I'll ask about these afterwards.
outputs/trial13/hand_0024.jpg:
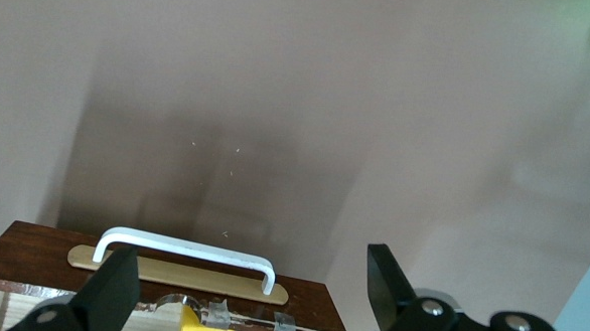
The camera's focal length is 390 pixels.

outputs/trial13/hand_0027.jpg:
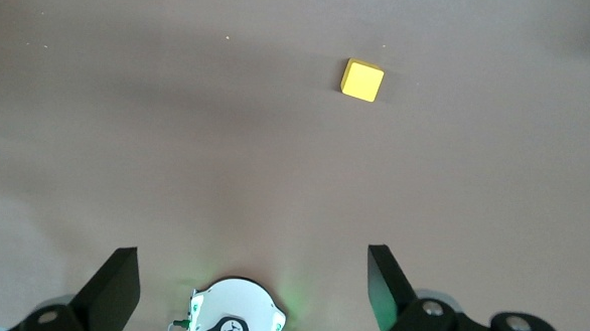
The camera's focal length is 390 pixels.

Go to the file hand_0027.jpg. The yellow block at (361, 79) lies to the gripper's right.
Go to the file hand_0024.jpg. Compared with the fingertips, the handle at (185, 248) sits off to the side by 71 millimeters left.
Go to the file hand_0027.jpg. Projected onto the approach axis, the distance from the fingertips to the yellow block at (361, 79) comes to 421 millimeters.
